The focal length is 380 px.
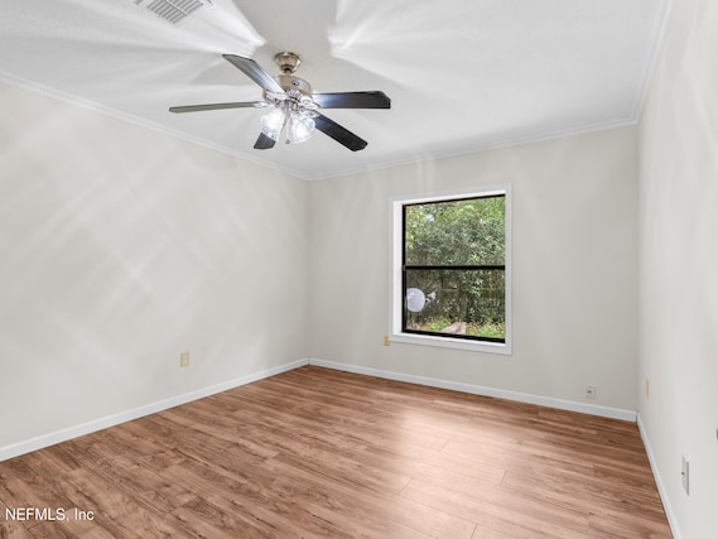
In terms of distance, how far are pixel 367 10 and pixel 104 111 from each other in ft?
7.23

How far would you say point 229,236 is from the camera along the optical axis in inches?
148

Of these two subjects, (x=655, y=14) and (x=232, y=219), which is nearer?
(x=655, y=14)

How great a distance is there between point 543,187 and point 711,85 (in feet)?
6.97

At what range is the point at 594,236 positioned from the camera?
3084 millimetres

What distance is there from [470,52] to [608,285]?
2132 millimetres

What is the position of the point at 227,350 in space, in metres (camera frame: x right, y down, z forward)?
(-1.29, 0.79, 3.74)

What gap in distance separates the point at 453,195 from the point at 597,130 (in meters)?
1.27

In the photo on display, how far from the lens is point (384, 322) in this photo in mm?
4196

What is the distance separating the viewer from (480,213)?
383 centimetres

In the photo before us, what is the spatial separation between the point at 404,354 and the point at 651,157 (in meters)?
2.67

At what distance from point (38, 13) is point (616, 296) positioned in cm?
400

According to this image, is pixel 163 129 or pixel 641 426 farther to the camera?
pixel 163 129

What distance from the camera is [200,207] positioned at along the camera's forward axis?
3483 mm

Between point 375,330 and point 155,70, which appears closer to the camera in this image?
point 155,70

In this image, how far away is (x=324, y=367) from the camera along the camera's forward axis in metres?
4.57

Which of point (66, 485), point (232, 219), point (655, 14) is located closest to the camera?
point (655, 14)

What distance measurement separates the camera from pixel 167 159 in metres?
3.24

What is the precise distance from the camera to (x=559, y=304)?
3238mm

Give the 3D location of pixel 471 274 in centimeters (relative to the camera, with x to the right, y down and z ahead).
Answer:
(114, 5, 387)

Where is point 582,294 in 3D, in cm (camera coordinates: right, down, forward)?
(184, 21, 314)

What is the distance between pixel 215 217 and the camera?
11.9 ft

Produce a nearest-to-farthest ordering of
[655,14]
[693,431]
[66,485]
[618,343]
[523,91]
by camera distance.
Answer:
[693,431], [655,14], [66,485], [523,91], [618,343]
